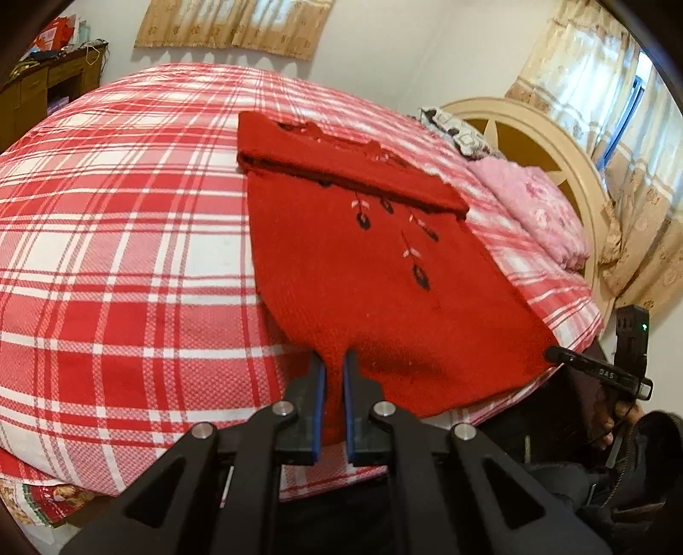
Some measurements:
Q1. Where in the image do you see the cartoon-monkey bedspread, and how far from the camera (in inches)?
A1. I can't see the cartoon-monkey bedspread here.

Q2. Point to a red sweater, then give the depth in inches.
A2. (363, 265), 9 inches

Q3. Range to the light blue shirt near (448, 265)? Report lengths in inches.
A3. There isn't a light blue shirt in this view.

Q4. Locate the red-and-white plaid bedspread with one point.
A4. (127, 238)

